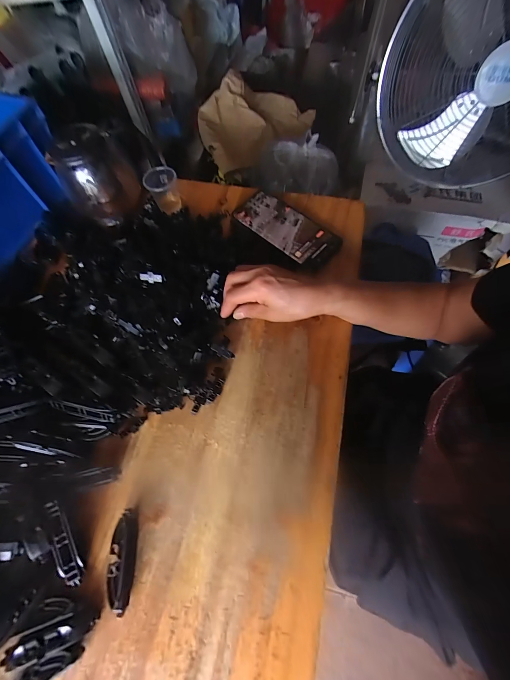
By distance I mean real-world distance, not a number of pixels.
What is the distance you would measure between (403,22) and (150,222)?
633 millimetres

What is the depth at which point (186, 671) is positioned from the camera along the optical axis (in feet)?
0.798

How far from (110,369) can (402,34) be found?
31.95 inches

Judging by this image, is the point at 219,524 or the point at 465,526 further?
the point at 219,524

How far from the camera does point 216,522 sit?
11.33 inches

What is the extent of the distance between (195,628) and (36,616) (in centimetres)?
14.0

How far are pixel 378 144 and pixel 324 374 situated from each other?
28.28 inches

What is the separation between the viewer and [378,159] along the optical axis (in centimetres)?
76.0

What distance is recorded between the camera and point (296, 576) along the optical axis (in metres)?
0.264

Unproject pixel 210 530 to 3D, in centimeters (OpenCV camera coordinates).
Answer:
(-4.4, 19.2, 28.5)

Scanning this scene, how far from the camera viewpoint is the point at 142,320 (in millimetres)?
344

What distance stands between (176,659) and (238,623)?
0.060 metres

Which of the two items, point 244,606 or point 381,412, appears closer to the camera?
point 244,606

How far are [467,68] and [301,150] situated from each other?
36.1 cm

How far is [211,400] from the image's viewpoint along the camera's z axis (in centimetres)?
33.6

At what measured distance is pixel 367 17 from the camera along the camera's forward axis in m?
1.268

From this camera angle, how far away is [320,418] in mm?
322

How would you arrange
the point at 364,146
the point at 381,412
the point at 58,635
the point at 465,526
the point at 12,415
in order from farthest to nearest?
the point at 364,146 > the point at 381,412 > the point at 12,415 > the point at 58,635 > the point at 465,526

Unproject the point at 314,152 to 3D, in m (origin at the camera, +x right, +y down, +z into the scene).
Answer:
(0.150, -0.472, 0.713)

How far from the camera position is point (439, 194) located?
75.0 centimetres

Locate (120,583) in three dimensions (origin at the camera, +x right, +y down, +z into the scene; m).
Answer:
(-0.124, 0.223, 0.259)

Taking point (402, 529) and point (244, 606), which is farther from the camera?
point (402, 529)

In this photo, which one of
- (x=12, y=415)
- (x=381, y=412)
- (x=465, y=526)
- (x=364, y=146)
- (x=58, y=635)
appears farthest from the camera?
(x=364, y=146)
